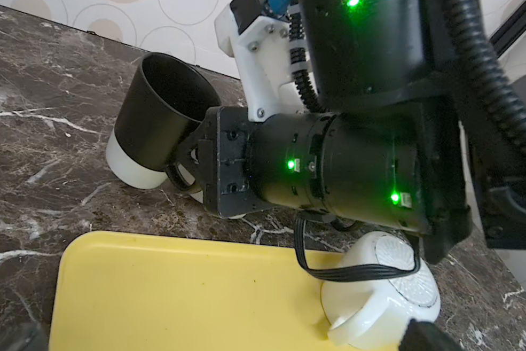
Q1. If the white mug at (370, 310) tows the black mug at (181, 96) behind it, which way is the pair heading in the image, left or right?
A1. right

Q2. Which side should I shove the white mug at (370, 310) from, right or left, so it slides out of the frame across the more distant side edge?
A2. right

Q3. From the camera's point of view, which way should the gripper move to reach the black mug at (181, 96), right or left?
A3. left

